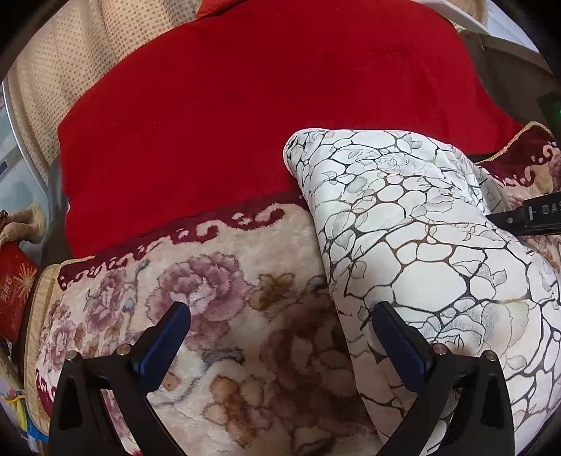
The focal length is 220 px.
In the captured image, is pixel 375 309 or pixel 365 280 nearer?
pixel 375 309

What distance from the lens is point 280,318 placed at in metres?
0.209

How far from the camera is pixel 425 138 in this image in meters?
0.188

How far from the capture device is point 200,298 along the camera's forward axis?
25.9cm

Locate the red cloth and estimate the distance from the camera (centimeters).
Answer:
[245,105], 38.1 centimeters

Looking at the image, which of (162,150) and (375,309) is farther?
(162,150)

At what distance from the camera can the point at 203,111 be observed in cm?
39.2

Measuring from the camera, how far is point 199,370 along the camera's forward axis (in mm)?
191

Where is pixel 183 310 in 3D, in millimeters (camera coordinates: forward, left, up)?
(105, 52, -38)

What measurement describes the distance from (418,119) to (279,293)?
1.449 ft

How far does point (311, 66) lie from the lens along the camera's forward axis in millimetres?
343

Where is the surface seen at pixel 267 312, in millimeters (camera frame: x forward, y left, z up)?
(219, 14, -75)

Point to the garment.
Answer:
[421, 246]

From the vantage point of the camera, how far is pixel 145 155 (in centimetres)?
42.4

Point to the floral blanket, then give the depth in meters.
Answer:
(217,291), 0.258 meters

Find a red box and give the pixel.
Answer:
[14, 291]

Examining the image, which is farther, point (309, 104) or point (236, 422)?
point (309, 104)

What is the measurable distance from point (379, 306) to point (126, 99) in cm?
71.2

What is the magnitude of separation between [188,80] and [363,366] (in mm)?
597

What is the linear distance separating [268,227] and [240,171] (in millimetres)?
165

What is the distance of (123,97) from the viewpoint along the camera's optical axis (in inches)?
15.32
